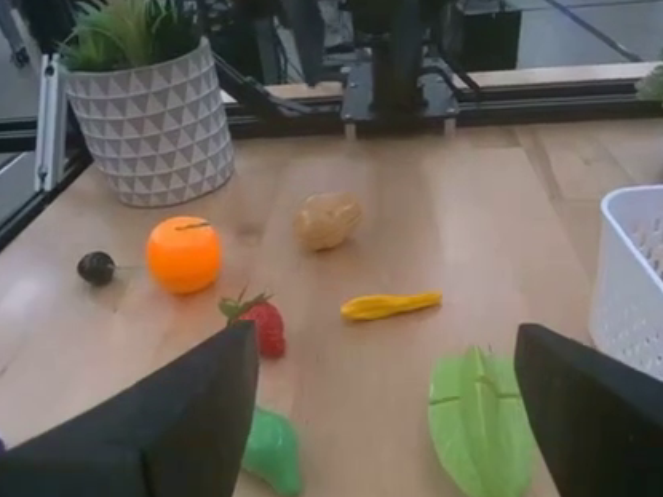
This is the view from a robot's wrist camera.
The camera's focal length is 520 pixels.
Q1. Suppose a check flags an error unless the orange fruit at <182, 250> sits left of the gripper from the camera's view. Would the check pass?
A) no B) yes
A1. B

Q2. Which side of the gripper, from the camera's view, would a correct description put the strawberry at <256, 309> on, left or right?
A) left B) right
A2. A

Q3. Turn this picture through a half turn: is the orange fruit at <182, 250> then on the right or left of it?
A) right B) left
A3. A

